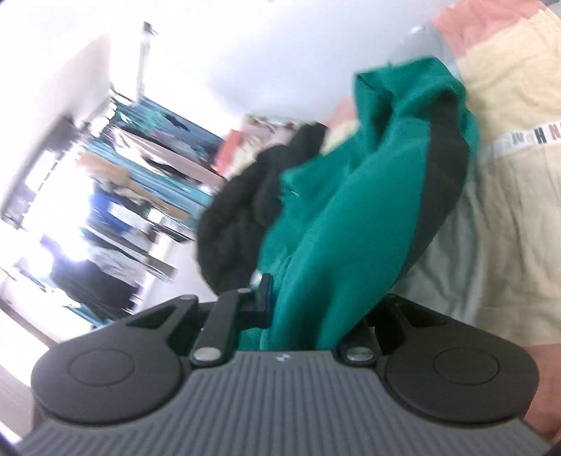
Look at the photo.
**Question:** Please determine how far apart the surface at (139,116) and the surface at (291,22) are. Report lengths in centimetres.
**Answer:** 141.8 cm

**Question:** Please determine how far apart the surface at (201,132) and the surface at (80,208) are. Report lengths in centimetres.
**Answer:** 126.7 cm

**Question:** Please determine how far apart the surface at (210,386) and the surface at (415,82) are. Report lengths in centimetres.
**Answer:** 43.4 cm

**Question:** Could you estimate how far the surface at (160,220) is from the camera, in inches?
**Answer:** 66.1 in

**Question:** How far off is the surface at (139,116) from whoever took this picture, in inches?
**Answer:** 72.3 in

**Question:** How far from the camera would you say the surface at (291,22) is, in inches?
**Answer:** 51.2 in

